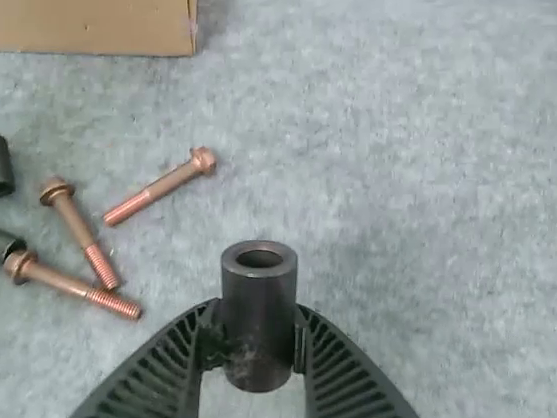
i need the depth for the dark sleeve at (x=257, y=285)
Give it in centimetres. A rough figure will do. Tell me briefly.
From the viewpoint of this photo, the dark sleeve at (x=257, y=285) is 11 centimetres away.
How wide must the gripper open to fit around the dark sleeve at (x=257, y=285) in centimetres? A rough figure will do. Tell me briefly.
Measured across, the dark sleeve at (x=257, y=285) comes to 2 centimetres.
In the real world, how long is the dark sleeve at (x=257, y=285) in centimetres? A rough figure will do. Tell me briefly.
End to end, the dark sleeve at (x=257, y=285) spans about 4 centimetres.
